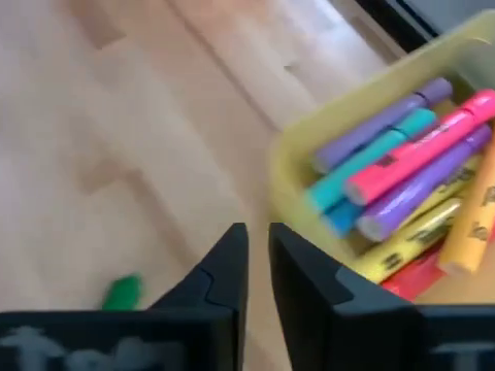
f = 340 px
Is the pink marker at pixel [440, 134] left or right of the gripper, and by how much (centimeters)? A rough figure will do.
Right: 11 cm

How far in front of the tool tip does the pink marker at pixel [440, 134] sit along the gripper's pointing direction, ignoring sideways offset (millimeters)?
102 mm

